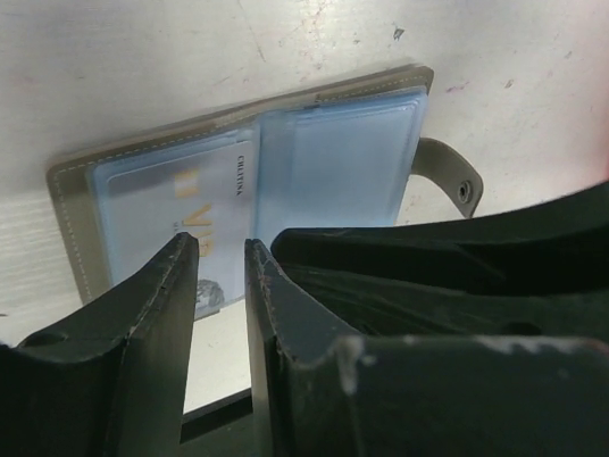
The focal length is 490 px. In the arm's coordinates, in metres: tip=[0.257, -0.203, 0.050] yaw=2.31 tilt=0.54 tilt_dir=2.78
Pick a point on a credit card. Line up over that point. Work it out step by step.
Credit card: pixel (194, 196)
Where the gripper would land: (176, 186)
Gap right in the picture ≈ 0.007 m
Gap up in the picture ≈ -0.006 m
Picture right, in the arm's axes = (cos(yaw), sin(yaw)) = (cos(2.31), sin(2.31)) = (-0.674, 0.739)
Picture up, in the arm's axes = (-sin(yaw), cos(yaw)) = (-0.739, -0.674)
Move = gap right × picture right + gap up × picture up = 0.007 × (-0.674, 0.739) + (-0.006) × (-0.739, -0.674) = (0.000, 0.009) m
Target = tip + move = (0.257, -0.203) + (0.000, 0.009) = (0.257, -0.194) m
Length of the move = √(0.000² + 0.009²) = 0.009 m
Already lined up (within 0.02 m)? 0.009 < 0.02, so yes
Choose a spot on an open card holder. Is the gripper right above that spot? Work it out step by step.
Open card holder: pixel (348, 156)
Where the gripper would land: (176, 186)
Gap right in the picture ≈ 0.072 m
Gap up in the picture ≈ -0.005 m (measured parallel to the ground, though from here the point appears above the landing spot)
Picture right, in the arm's axes = (cos(yaw), sin(yaw)) = (cos(2.31), sin(2.31)) = (-0.674, 0.739)
Picture up, in the arm's axes = (-sin(yaw), cos(yaw)) = (-0.739, -0.674)
Move = gap right × picture right + gap up × picture up = 0.072 × (-0.674, 0.739) + (-0.005) × (-0.739, -0.674) = (-0.045, 0.057) m
Target = tip + move = (0.257, -0.203) + (-0.045, 0.057) = (0.212, -0.146) m
Length of the move = √((-0.045)² + 0.057²) = 0.073 m
Lined up (within 0.02 m)? 0.073 ≥ 0.02, so no
